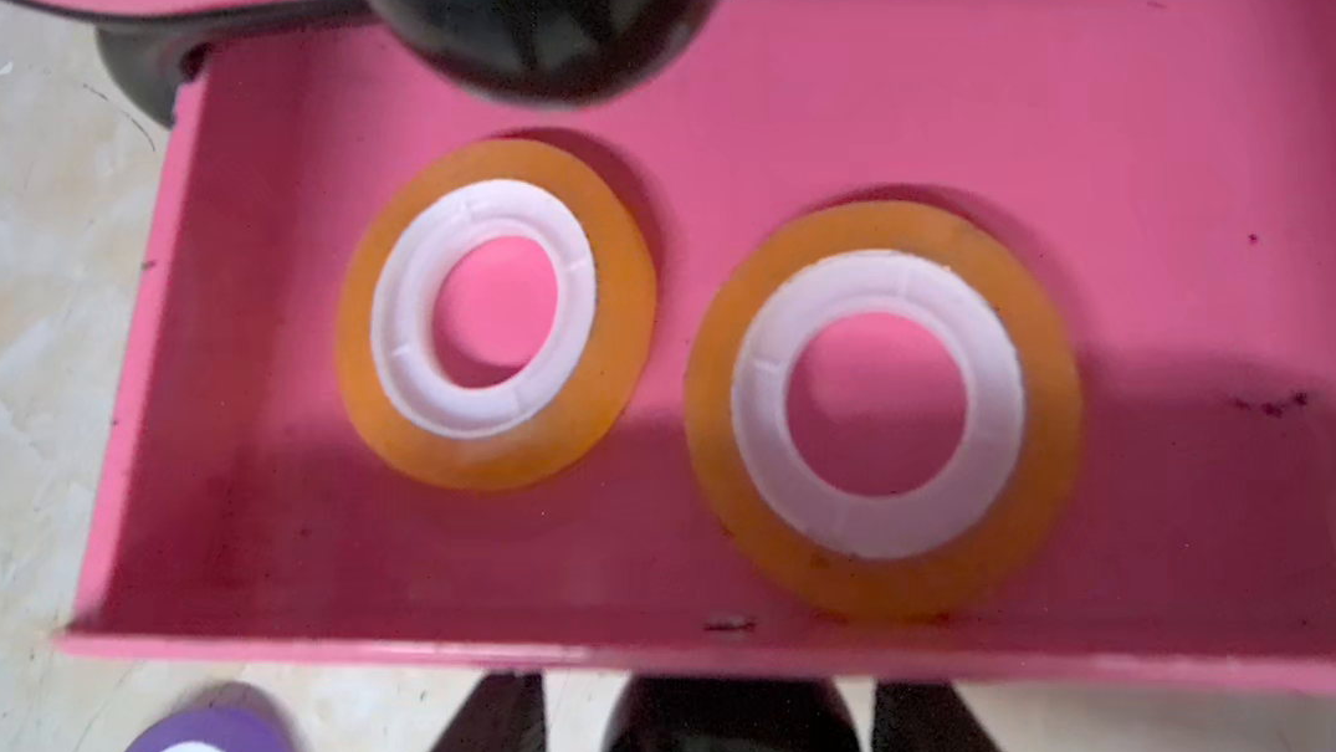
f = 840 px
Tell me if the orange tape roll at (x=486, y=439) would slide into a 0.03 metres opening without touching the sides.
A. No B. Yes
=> A.
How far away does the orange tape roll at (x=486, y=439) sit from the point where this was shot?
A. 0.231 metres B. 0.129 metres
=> B.
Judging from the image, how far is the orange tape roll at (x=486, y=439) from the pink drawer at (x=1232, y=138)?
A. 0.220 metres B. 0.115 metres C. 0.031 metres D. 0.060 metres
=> B.
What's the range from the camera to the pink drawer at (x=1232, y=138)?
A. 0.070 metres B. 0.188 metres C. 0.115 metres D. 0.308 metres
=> C.
